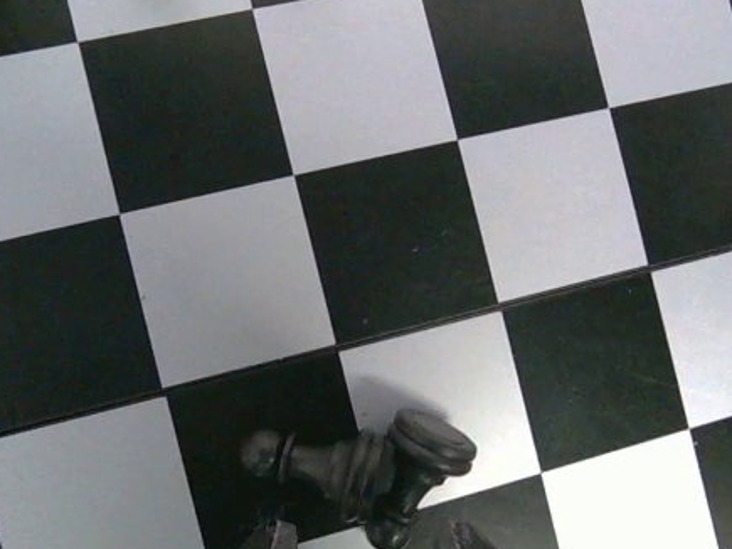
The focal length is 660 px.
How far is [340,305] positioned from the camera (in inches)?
4.74

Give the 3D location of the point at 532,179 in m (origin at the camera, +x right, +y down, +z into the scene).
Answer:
(0.032, -0.018, 0.128)

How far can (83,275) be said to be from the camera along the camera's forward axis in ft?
0.378

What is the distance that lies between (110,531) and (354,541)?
43 millimetres

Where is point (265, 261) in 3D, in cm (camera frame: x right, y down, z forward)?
(-1.8, -0.2, 12.0)

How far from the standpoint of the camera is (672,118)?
0.437 ft

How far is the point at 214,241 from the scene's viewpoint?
11.9 centimetres

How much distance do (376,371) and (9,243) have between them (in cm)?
6.8

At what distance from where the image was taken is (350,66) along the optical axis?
0.411 ft

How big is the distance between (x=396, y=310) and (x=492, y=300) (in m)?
0.018

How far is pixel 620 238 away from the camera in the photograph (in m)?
0.129

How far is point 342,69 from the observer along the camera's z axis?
0.125 metres

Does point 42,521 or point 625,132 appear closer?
point 42,521

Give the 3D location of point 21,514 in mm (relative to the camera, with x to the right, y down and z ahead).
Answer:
(-59, 41, 110)

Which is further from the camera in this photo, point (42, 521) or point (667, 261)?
point (667, 261)

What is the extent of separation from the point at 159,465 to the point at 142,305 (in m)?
0.028

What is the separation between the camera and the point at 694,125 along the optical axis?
13.4cm

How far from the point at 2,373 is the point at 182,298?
3.3 cm

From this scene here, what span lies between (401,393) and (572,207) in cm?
4.9

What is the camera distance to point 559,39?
132mm
